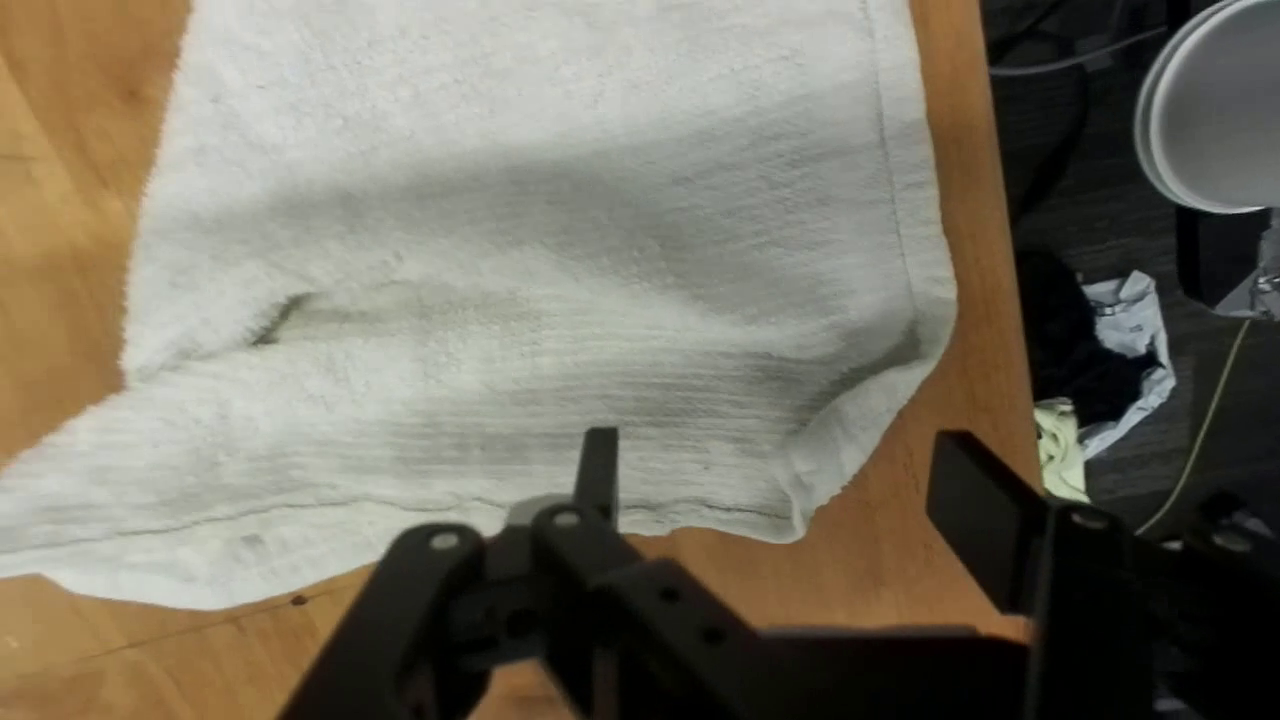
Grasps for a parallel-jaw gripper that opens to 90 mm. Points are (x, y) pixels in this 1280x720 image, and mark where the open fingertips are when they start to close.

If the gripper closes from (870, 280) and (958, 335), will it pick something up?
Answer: No

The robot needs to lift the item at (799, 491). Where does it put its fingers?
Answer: [[805, 378], [900, 434]]

